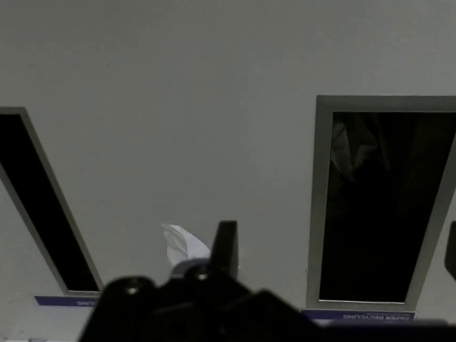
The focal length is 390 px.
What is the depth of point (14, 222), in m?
0.515
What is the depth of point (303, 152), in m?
0.423
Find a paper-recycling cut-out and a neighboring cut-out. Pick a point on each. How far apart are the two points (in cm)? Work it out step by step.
Paper-recycling cut-out: pixel (382, 212), depth ≈ 46.9 cm
Neighboring cut-out: pixel (35, 196), depth ≈ 48.4 cm
Gap across the image ≈ 42.8 cm
Depth gap = 48.4 - 46.9 = 1.5 cm
Straight-line distance = √(gap across the image² + depth gap²) = √(42.8² + 1.5²) = 42.8 cm
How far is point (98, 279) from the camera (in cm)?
57.8
